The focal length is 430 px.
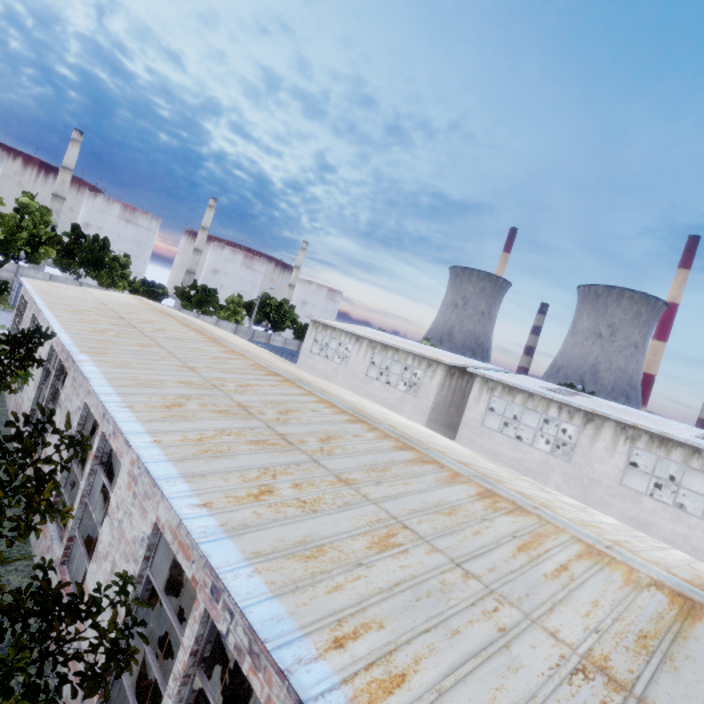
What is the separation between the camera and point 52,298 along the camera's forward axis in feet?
66.8

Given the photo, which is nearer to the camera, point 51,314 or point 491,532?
point 491,532

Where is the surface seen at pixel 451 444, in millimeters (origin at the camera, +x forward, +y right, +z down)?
(15428, 3586, 3349)

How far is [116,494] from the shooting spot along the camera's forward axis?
26.6 feet

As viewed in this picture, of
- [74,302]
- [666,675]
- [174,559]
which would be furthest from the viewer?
[74,302]

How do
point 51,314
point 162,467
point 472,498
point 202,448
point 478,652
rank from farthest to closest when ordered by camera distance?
point 51,314, point 472,498, point 202,448, point 162,467, point 478,652

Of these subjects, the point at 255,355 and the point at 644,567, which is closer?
the point at 644,567

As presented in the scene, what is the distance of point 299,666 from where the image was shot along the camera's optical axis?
12.8 ft

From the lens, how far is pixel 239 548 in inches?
210

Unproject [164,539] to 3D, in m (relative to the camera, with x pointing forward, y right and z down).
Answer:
(6.95, -2.99, 3.00)

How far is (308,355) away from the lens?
4096cm

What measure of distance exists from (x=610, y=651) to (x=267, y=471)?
5342mm

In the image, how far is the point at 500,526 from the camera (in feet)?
24.8

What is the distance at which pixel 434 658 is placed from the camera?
14.2 feet

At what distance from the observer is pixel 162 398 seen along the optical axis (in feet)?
33.0

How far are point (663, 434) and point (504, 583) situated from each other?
19.1 meters

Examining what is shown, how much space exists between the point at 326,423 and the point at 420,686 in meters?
7.25

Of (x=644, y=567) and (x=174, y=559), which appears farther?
(x=174, y=559)

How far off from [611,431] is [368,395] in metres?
17.3

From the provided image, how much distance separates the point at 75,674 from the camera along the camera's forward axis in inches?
139

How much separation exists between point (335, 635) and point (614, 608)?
4.09 meters

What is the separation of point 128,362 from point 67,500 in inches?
151

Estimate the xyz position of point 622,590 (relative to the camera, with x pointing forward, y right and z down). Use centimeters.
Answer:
(638, 401, 354)
